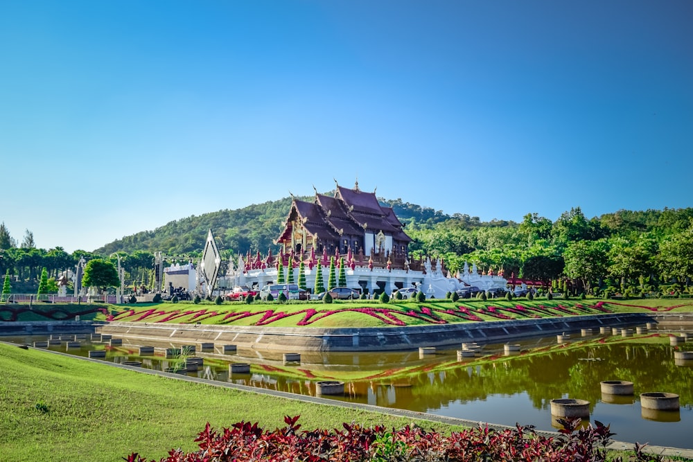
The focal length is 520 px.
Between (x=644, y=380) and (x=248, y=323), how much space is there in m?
25.5

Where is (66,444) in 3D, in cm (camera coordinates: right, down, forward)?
(-514, 391, 956)

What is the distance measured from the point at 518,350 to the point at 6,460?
1025 inches

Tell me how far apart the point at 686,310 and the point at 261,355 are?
43559 millimetres

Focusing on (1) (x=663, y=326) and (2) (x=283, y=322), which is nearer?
(2) (x=283, y=322)

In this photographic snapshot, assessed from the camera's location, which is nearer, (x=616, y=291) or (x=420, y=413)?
(x=420, y=413)

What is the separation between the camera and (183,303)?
168ft

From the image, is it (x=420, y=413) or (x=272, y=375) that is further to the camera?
(x=272, y=375)

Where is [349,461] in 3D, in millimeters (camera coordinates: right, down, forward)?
(43, 3214, 7266)

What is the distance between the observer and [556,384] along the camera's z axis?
19.4m

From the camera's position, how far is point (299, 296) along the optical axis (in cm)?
4650

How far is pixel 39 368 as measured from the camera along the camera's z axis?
14547 millimetres

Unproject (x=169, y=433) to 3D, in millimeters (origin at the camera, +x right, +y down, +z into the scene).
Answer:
(-3596, 4110, 10594)

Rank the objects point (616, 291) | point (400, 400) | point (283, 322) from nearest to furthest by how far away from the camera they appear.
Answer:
point (400, 400), point (283, 322), point (616, 291)

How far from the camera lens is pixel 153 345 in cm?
3847

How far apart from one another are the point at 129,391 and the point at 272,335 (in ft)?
67.8

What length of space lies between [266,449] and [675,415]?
12007 millimetres

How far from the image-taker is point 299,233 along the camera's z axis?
6038 cm

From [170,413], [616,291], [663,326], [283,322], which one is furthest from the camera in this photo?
[616,291]

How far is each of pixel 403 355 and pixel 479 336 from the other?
9228 millimetres

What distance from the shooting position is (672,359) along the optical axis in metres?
25.3

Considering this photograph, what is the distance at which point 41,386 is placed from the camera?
1195cm

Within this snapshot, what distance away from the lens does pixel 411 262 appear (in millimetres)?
58812
